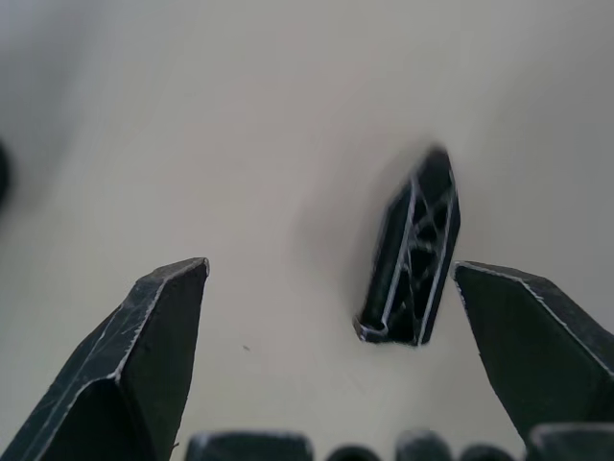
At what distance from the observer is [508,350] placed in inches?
3.09

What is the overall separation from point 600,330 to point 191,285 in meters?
0.083

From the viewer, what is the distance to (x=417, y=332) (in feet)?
0.440

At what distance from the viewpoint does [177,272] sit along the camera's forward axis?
81 millimetres

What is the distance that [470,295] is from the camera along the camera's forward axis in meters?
0.095

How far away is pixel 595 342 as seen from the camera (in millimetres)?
62

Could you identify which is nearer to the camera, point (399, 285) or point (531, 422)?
point (531, 422)

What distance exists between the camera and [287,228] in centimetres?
14.6

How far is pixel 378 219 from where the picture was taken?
14.0cm

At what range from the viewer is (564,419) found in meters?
0.064

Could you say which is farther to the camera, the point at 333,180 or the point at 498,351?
the point at 333,180

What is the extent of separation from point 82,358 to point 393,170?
0.373 feet

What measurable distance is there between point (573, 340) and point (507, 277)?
0.019 m

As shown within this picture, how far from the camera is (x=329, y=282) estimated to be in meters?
0.144

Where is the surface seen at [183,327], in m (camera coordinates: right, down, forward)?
(-0.027, 0.022, 0.081)

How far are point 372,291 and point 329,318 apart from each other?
20mm

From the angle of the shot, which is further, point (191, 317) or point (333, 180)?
point (333, 180)

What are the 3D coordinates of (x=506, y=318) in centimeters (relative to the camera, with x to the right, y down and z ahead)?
(4.3, 2.0, 8.0)

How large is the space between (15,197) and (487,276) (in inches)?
7.62

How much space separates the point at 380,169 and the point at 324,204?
0.025 m

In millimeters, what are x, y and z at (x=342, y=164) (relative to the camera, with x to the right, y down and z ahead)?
(14, -24, 143)
